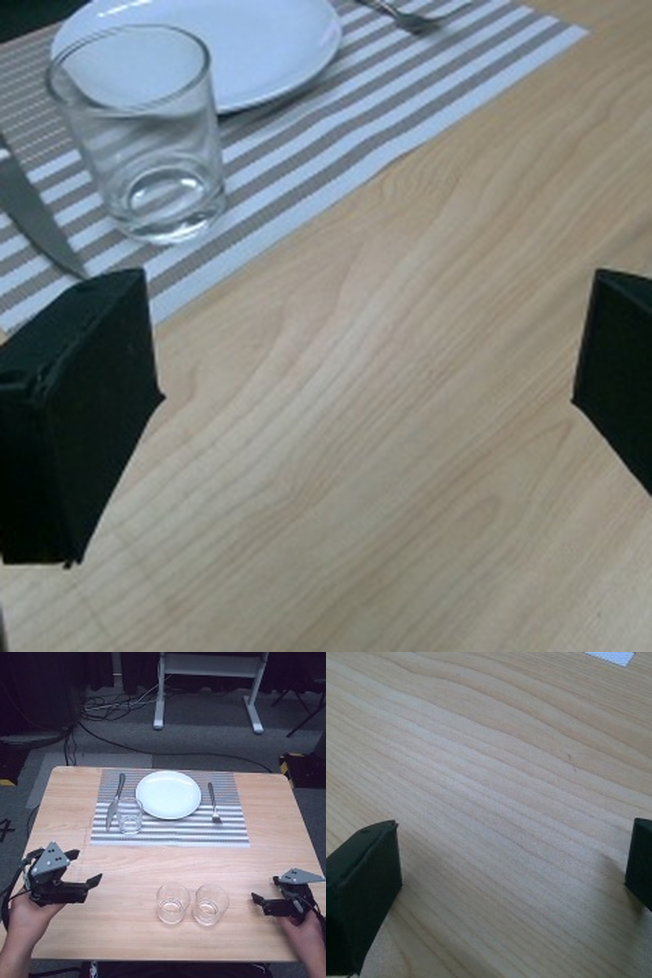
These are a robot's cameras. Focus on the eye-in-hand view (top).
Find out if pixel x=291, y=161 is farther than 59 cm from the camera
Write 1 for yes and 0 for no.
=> 0
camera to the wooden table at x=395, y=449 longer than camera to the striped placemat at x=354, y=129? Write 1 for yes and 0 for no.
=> 0
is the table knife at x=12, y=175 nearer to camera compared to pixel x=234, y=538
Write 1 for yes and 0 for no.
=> 0
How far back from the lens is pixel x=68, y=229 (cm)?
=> 32.6 cm
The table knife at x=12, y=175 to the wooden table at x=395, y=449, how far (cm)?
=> 27.4 cm
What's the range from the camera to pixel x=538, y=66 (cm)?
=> 41.4 cm
